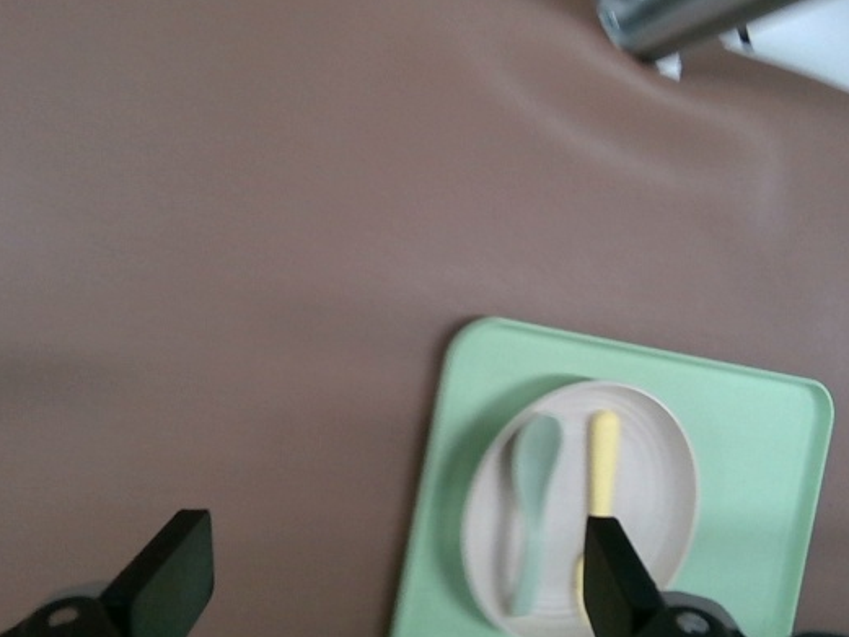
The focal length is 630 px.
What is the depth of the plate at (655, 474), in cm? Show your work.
Actual size ≈ 19.4 cm
Edge pixels: (471, 592), (681, 432)
Apparent size = √((681 - 471)² + (592 - 432)²) = 264 px
Depth = focal length · actual size / apparent size = 630 · 19.4 / 264 = 46.3 cm
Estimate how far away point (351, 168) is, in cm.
39.8
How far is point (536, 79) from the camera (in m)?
0.44
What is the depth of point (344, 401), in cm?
40.7
